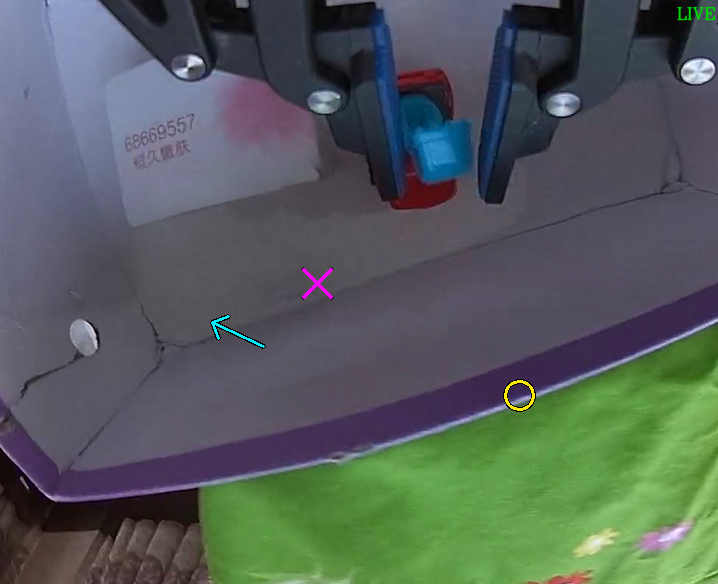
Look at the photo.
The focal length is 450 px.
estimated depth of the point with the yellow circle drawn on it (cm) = 10
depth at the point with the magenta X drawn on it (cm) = 21
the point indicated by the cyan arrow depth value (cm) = 22
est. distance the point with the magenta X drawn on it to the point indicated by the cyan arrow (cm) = 6
